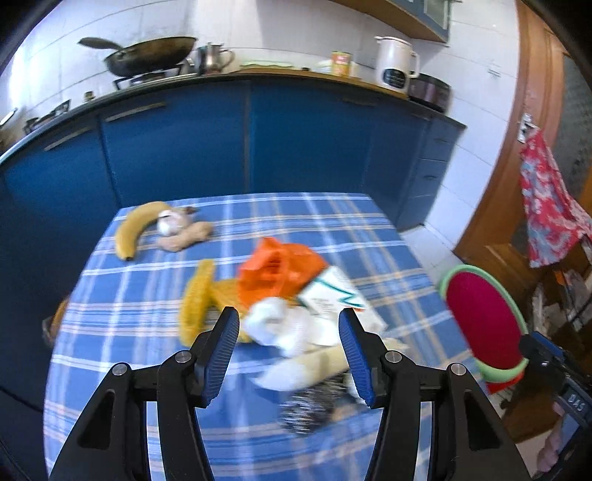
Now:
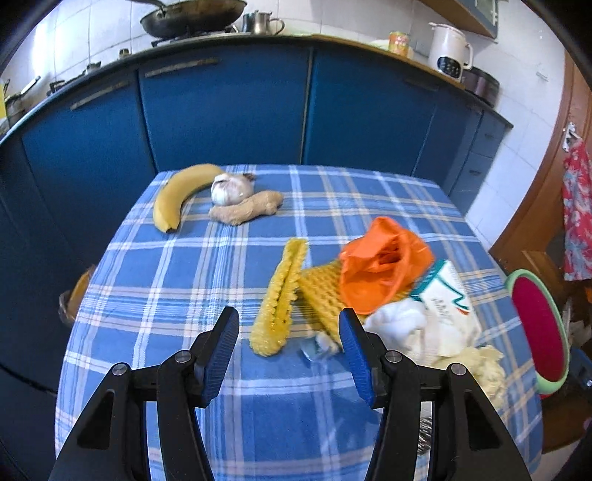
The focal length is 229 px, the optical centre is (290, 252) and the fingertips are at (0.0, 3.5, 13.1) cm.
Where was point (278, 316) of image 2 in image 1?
[192, 319]
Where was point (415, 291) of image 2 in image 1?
[298, 293]
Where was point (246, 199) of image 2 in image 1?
[183, 230]
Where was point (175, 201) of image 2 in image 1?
[130, 235]
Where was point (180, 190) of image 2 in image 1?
[135, 225]
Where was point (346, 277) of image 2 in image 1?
[244, 286]
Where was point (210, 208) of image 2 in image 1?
[157, 238]
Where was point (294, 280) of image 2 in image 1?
[204, 290]
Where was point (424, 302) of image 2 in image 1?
[305, 302]
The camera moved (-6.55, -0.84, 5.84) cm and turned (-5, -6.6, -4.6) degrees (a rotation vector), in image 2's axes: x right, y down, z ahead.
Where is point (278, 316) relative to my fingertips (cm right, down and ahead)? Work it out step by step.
Same point in image 1: (192, 319)
Lens distortion: too large to triangulate
Depth ≈ 14.1 cm
Right of the camera = (x − centre x) × depth ÷ focal length = (278 − 290) × 14.1 ÷ 229 = -0.7 cm
Down from the camera = (y − centre y) × depth ÷ focal length = (316 − 252) × 14.1 ÷ 229 = 3.9 cm
Offset = (right, down, depth) − fingertips = (-0.7, 3.9, 14.1) − (0.0, 3.5, 13.1) = (-0.7, 0.4, 1.0) cm
Would closing now pinch that exact spot? maybe
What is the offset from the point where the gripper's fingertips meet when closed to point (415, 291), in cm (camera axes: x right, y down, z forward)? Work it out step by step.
Same point in image 1: (298, 293)
Lens distortion: too large to triangulate
Depth ≈ 15.3 cm
Right of the camera ≈ 9.4 cm
Down from the camera ≈ 2.9 cm
Offset = (right, down, depth) − fingertips = (9.4, 2.9, 15.3) − (0.0, 3.5, 13.1) = (9.4, -0.6, 2.2) cm
Would closing now pinch that exact spot? no
